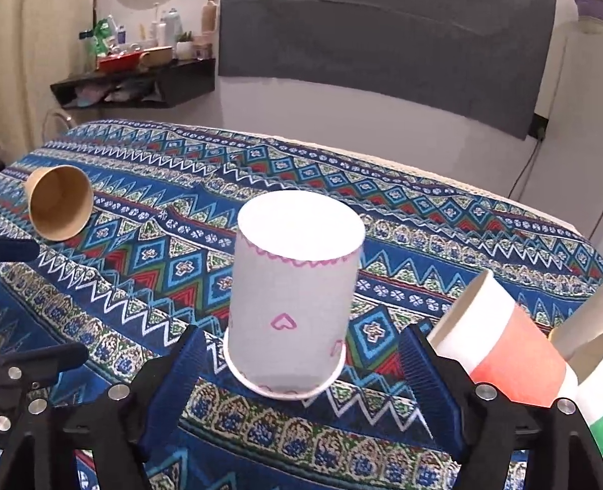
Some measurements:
the spot at (103, 410) range from camera ... 2.4 in
the spot at (299, 0) range from camera ... 31.5 in
the spot at (405, 483) range from camera ... 4.7 in
the spot at (522, 323) range from camera ... 4.8 in
the spot at (403, 459) range from camera ... 5.1 in
the spot at (251, 394) range from camera ... 6.1 in
the spot at (255, 290) observed depth ... 4.8 in
3D distance between the spot at (403, 459) and the spot at (299, 0) ... 45.3 in
